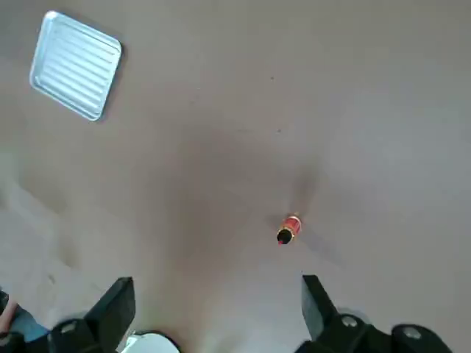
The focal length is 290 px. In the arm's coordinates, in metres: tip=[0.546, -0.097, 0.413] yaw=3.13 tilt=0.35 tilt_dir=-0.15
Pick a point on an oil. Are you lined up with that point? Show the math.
Oil: at (288, 228)
Going straight down, the gripper lands at: (307, 191)
Gap right in the image ≈ -0.021 m
Gap up in the image ≈ -0.053 m
Image right, in the arm's axes = (cos(yaw), sin(yaw)) = (cos(3.13), sin(3.13)) = (-1.000, 0.012)
Image up, in the arm's axes = (-sin(yaw), cos(yaw)) = (-0.012, -1.000)
Move = gap right × image right + gap up × image up = -0.021 × (-1.000, 0.012) + (-0.053) × (-0.012, -1.000) = (0.022, 0.053) m
Goal = tip + move = (0.546, -0.097) + (0.022, 0.053) = (0.568, -0.044) m
Length of the move = √(0.022² + 0.053²) = 0.057 m
Lined up (within 0.02 m)? 0.057 ≥ 0.02, so no
